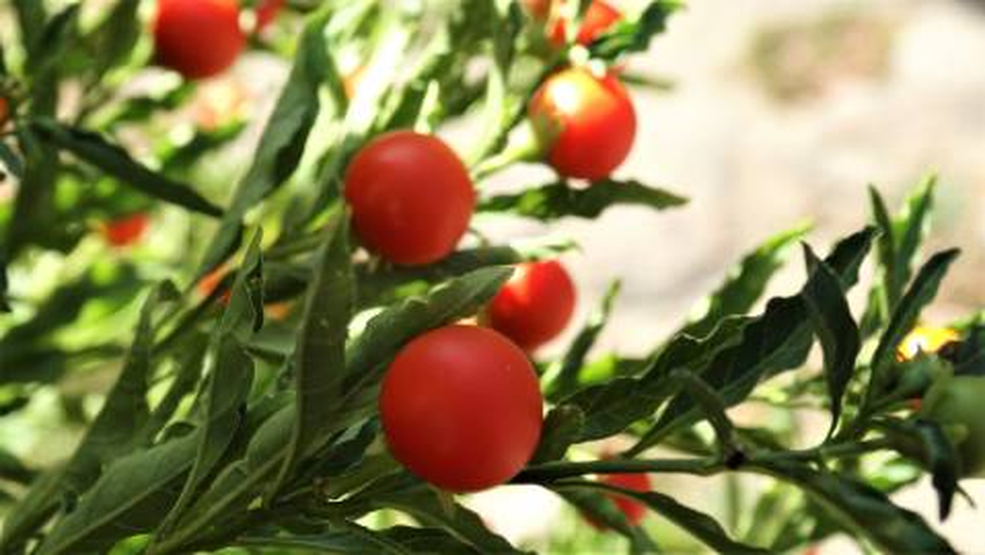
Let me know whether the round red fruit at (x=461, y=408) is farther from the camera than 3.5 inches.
yes
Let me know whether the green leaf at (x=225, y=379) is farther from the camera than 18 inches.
no
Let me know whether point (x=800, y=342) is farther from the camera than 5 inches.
yes
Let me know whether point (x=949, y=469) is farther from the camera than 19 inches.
no
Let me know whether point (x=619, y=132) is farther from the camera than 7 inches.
yes
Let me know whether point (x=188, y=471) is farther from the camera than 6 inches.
yes
